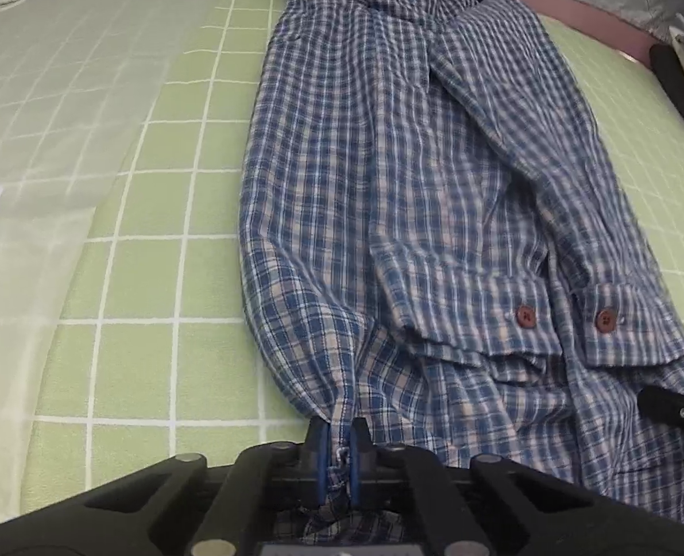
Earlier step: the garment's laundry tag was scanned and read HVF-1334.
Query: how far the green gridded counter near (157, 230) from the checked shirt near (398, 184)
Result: A straight line from the green gridded counter near (157, 230) to the checked shirt near (398, 184) would be 13 centimetres long.
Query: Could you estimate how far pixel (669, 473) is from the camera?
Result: Pixel (669, 473) sits 17 centimetres from the camera.
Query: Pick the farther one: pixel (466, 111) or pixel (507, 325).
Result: Between pixel (466, 111) and pixel (507, 325), the more distant from the lens is pixel (466, 111).
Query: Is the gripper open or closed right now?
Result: Closed on some fabric
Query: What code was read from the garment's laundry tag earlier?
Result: The laundry tag read HVF-1334.
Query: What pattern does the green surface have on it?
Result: White grid lines
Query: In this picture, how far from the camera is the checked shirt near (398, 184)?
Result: The camera is separated from the checked shirt near (398, 184) by 22 centimetres.
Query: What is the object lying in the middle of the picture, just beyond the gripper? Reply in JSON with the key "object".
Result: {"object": "checked shirt"}
